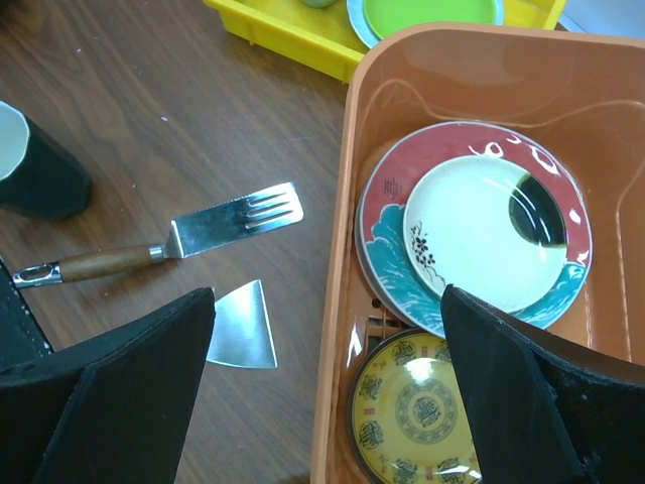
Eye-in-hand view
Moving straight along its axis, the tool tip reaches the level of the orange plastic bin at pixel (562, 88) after 0.237 meters.
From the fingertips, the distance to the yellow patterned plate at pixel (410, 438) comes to 0.255 meters.
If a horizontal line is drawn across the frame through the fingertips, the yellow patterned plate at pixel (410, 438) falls below it.
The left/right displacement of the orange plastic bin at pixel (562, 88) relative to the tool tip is 0.199 meters to the right.
